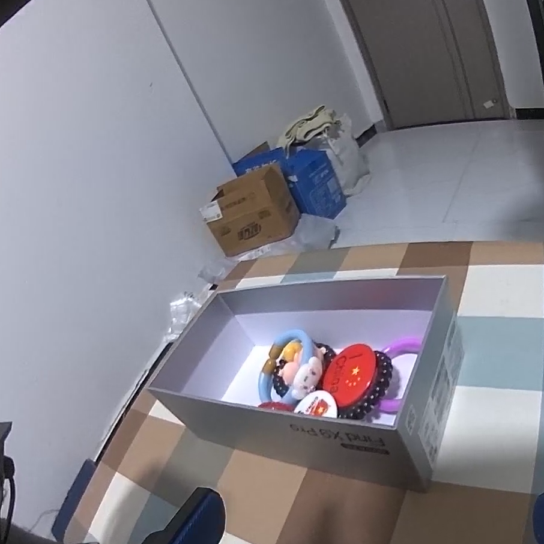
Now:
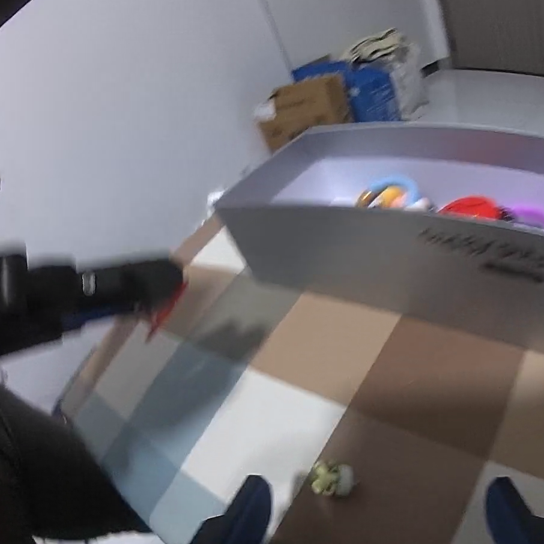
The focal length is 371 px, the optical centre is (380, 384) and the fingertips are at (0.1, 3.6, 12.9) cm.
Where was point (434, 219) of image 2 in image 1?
[293, 418]
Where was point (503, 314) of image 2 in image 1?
[376, 470]
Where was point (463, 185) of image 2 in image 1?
[352, 327]
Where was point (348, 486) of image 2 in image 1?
out of view
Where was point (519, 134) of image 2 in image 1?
[387, 278]
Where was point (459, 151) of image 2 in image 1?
[343, 299]
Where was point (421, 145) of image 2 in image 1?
[313, 298]
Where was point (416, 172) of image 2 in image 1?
[312, 321]
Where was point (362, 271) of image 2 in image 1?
[266, 442]
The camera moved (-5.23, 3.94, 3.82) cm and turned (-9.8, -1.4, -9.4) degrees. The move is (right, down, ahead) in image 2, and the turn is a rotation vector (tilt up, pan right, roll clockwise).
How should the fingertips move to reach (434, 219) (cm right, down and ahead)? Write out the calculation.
Same point in image 1: (293, 418)
Lens distortion: large, but it mostly cancels out here
With the camera's turn undone = (293, 418) rotated by (9.8, 1.4, 9.4) degrees = (303, 341)
Parallax in x = 303 - 434 = -131 px
Pixels from centre = 303 - 380 = -77 px
Depth = (focal length × move right - pixels from centre × move ahead) / parallax = (371 × (-5.23) - (-77) × 3.82) / (-131) = (-1940.33 - (-294.14)) / (-131) = -1646.19 / (-131) = 12.6 cm
Right of the camera ≈ 2.0 cm
Down from the camera ≈ -6.1 cm
From the fingertips = (right, down, depth) - fingertips = (2.0, -6.1, 12.6) - (0.1, 3.6, 12.9) = (1.9, -9.7, -0.3) cm
Between the fingers? no
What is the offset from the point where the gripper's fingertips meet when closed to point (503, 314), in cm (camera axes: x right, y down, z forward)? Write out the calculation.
Same point in image 1: (376, 470)
Lens distortion: small
With the camera's turn undone = (376, 470) rotated by (9.8, 1.4, 9.4) degrees = (377, 404)
Parallax in x = 377 - 503 = -126 px
Pixels from centre = 377 - 380 = -3 px
Depth = (focal length × move right - pixels from centre × move ahead) / parallax = (371 × (-5.23) - (-3) × 3.82) / (-126) = (-1940.33 - (-11.46)) / (-126) = -1928.87 / (-126) = 15.3 cm
Right of the camera ≈ 5.3 cm
Down from the camera ≈ -3.0 cm
From the fingertips = (right, down, depth) - fingertips = (5.3, -3.0, 15.3) - (0.1, 3.6, 12.9) = (5.2, -6.6, 2.4) cm
Between the fingers? no
